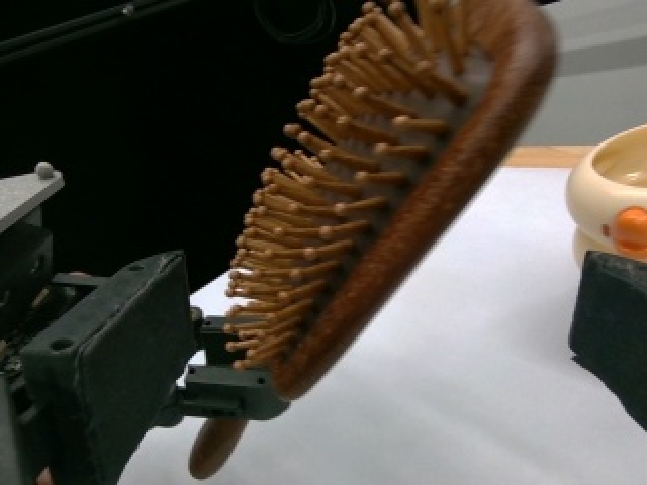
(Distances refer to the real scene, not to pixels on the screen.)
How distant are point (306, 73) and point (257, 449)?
1366 millimetres

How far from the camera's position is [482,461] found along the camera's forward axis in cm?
20.8

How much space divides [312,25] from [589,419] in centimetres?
145.7

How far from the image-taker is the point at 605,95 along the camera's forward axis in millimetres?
1276

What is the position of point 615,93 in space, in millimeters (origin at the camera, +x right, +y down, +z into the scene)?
(862, -439, 1251)

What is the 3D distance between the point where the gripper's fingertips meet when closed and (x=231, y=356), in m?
0.101

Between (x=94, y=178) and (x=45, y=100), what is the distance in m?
0.212

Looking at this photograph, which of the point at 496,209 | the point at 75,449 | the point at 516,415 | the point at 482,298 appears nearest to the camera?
the point at 75,449

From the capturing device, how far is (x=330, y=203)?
0.378 ft

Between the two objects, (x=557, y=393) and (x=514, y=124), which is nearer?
(x=514, y=124)

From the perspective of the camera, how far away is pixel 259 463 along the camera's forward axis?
259mm

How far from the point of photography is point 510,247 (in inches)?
13.64

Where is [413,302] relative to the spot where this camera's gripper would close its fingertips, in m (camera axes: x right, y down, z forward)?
(0.056, 0.039, 0.222)

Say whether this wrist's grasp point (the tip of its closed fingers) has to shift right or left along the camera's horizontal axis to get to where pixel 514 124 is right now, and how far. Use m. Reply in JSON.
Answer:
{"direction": "right", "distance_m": 0.023}

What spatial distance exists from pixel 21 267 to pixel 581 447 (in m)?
0.249

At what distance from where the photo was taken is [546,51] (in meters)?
0.080

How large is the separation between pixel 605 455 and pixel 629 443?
12mm

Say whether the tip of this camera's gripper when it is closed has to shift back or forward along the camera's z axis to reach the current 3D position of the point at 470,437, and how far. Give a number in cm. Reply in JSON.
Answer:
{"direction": "forward", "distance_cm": 11.0}

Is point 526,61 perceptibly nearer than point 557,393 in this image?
Yes

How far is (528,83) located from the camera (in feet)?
0.262

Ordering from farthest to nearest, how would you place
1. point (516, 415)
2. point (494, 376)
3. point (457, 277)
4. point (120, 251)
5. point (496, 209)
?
point (120, 251) > point (496, 209) > point (457, 277) > point (494, 376) > point (516, 415)

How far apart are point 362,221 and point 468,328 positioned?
212 mm

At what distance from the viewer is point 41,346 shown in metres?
0.063

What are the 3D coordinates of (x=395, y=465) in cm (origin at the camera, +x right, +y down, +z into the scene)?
(3.7, 11.5, 22.4)

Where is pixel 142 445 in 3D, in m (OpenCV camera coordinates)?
(-0.125, 0.141, 0.309)

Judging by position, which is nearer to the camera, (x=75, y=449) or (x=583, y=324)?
(x=75, y=449)

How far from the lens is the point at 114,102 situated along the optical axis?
45.49 inches
